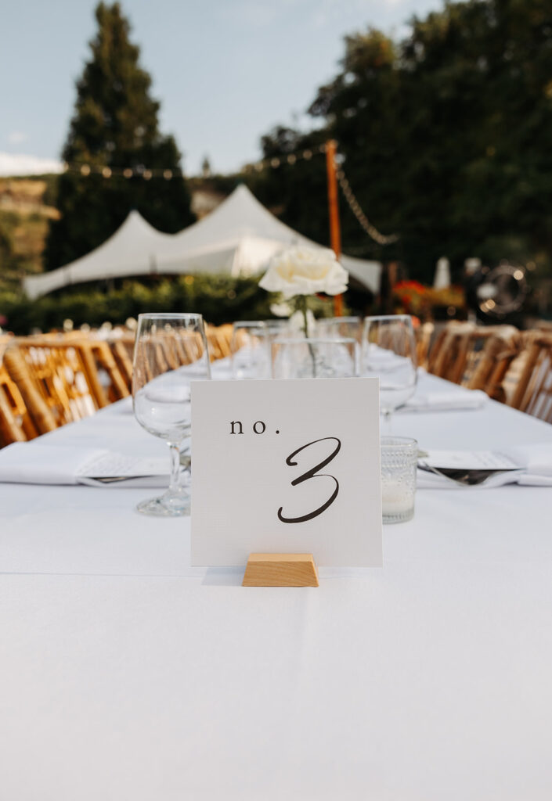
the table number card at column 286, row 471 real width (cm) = 13
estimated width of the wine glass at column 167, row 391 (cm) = 7
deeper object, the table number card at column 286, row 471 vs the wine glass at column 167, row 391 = wine glass
